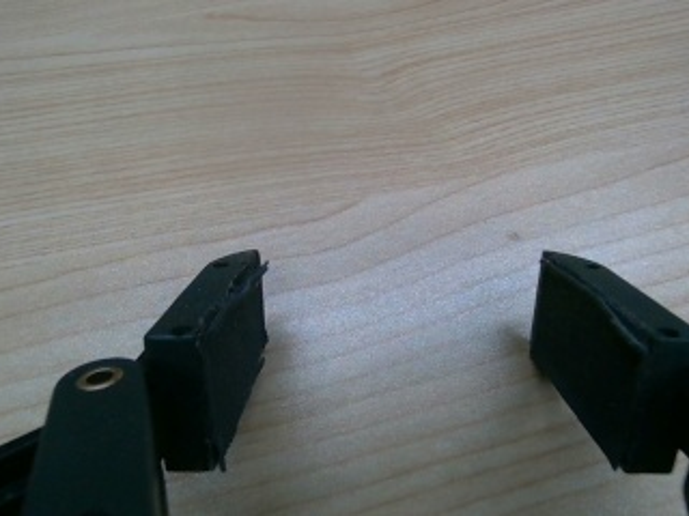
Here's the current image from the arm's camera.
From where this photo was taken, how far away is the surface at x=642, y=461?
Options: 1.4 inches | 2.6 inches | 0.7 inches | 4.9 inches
2.6 inches
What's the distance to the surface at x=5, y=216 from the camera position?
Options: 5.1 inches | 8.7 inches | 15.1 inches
5.1 inches
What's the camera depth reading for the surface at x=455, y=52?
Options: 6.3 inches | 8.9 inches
6.3 inches
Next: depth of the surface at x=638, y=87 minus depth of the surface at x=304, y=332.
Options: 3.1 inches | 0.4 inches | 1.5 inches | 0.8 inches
1.5 inches
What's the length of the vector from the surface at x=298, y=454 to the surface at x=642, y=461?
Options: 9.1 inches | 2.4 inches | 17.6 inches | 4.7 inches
2.4 inches
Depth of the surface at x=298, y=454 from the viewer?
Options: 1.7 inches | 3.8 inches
3.8 inches
